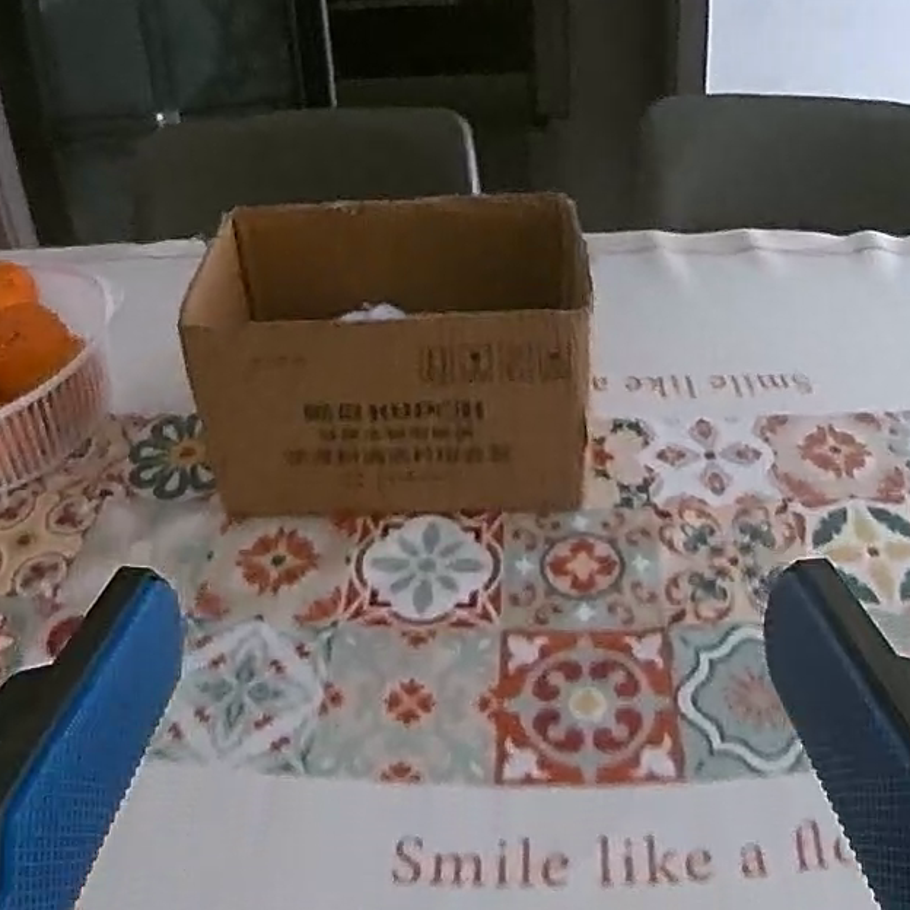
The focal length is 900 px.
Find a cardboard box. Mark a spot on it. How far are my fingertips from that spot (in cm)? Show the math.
Where the fingertips would meet: at (477, 581), depth: about 12.9 cm
Cardboard box: at (452, 406), depth: about 50.6 cm
Ahead = object depth - fingertip depth = 50.6 - 12.9 = 37.7 cm
Right of the fingertips: about -1.1 cm
Down from the fingertips: about 0.4 cm
Total distance = sqrt(ahead^2 + right^2 + down^2) = sqrt(37.7^2 + (-1.1)^2 + 0.4^2) = 37.7 cm
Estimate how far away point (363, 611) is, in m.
0.495
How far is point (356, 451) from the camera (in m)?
0.527
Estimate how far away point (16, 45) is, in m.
1.731
